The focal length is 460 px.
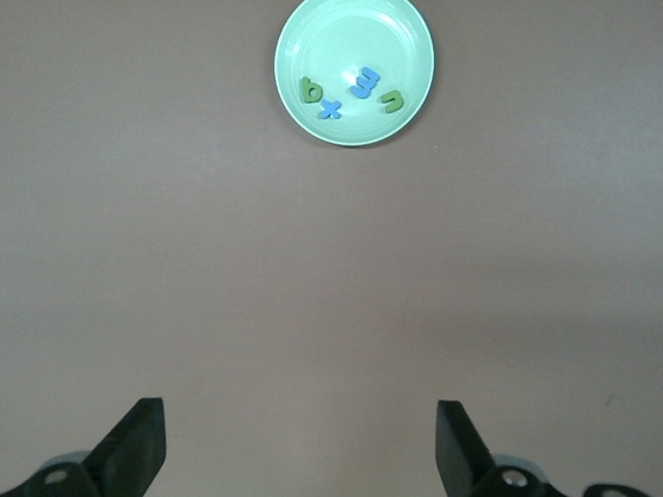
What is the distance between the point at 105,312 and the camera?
0.67m

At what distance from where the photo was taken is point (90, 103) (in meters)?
0.63

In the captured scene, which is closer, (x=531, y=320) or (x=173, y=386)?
(x=531, y=320)

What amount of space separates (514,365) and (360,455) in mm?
251

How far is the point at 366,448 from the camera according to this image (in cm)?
65.5

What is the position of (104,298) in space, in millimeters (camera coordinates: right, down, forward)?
(-329, 73, 664)

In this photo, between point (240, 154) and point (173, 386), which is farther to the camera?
point (173, 386)

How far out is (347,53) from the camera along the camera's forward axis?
0.60 m

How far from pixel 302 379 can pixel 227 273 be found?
0.18m

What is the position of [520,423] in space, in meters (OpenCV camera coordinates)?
(0.260, 0.241, 0.631)

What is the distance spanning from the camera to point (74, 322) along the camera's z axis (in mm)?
672

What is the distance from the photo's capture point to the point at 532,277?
61.0cm

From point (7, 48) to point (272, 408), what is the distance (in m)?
0.62

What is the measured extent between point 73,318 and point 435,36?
63.9 cm

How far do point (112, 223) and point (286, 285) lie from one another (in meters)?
0.26

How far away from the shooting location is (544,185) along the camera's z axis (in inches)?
23.47

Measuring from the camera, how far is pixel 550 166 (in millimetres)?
593

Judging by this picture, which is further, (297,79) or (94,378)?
(94,378)

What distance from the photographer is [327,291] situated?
2.082 feet

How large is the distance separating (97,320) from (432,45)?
1.945 ft

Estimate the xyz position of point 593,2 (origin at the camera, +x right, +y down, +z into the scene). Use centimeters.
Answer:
(32.2, -30.2, 56.7)
